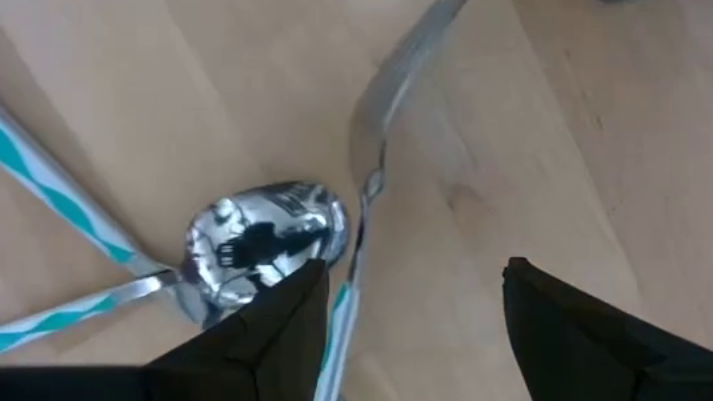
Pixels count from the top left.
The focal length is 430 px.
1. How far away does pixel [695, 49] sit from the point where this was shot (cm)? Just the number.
14.0
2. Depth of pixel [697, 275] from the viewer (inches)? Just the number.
6.0
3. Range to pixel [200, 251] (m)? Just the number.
0.145
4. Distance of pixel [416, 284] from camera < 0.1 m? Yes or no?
no
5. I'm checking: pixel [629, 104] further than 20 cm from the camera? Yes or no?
no
